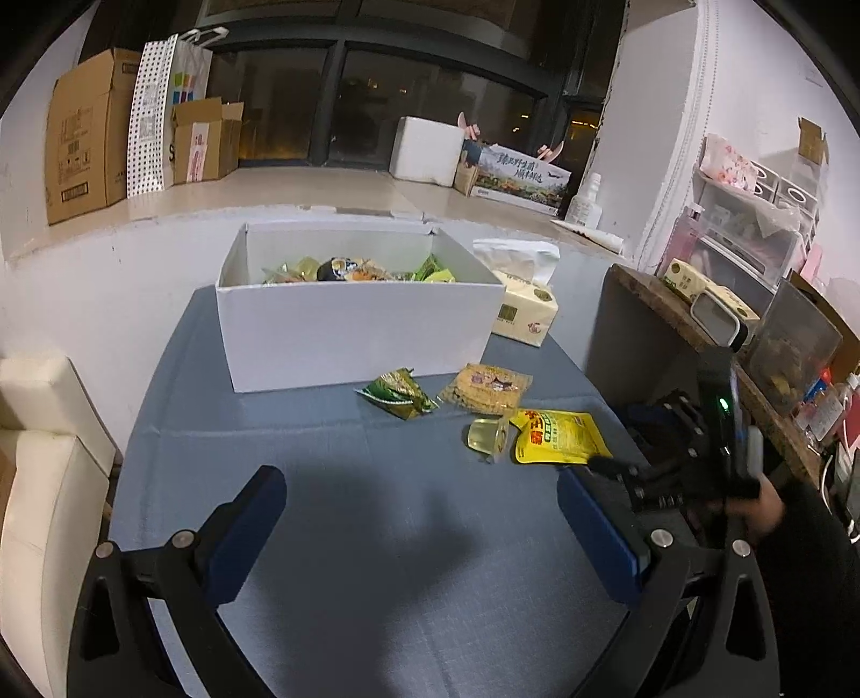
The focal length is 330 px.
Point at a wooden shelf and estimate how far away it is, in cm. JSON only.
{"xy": [694, 331], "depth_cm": 46.6}
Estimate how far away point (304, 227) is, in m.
0.405
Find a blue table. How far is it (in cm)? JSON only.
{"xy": [375, 537], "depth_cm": 23.0}
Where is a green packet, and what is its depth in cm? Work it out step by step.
Location: (398, 394)
Endpoints: (380, 376), (411, 417)
Apparent span = √((411 − 380)² + (417 − 376)²) = 51 px
Physical span ≈ 5.2 cm
Depth = focal length × physical span / apparent span = 330 × 5.2 / 51 = 33.6 cm
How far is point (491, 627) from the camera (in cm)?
18.5
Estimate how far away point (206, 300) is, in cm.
41.8
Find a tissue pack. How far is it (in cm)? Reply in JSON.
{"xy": [524, 308], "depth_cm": 45.3}
